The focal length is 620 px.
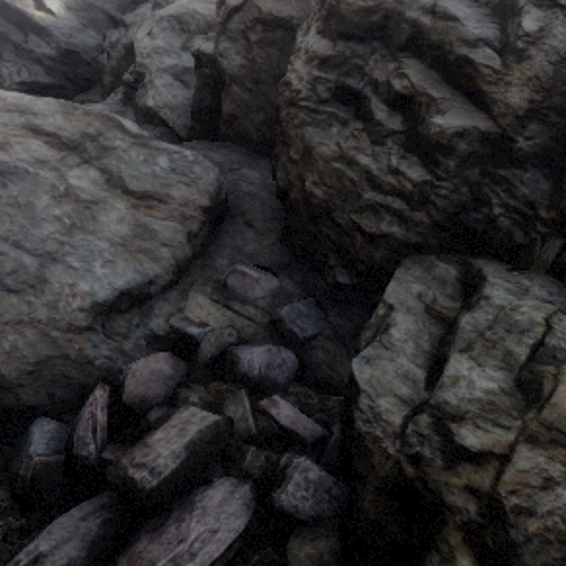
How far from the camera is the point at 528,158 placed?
5994mm

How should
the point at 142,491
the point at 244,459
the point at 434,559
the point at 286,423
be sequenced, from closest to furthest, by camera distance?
1. the point at 434,559
2. the point at 142,491
3. the point at 244,459
4. the point at 286,423

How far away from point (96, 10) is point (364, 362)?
585 inches

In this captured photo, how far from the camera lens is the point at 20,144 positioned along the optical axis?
737 centimetres

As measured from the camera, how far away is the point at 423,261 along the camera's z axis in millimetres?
6167

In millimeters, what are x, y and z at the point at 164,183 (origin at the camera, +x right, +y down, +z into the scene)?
(-1433, -1127, 7879)

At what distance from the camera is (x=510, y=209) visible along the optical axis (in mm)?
6040

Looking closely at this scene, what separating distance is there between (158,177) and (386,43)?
2.98 metres

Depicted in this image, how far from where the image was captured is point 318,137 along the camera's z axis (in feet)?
23.3

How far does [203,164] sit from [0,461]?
14.1 ft

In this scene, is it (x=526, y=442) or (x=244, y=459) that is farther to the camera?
(x=244, y=459)

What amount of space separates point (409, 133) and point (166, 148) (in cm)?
310

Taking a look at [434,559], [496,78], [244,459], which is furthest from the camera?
[496,78]

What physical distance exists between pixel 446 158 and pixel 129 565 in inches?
179

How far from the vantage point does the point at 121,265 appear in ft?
23.4

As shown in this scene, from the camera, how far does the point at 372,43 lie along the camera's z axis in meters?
7.10

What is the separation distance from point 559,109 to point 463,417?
341 centimetres

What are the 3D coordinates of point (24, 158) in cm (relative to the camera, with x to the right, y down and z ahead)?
(-286, -130, 727)

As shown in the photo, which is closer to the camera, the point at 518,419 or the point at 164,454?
the point at 518,419

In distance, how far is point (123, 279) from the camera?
7.08m

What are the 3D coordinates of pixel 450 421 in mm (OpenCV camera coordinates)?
(1085, 910, 3921)

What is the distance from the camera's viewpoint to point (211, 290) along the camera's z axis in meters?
7.37
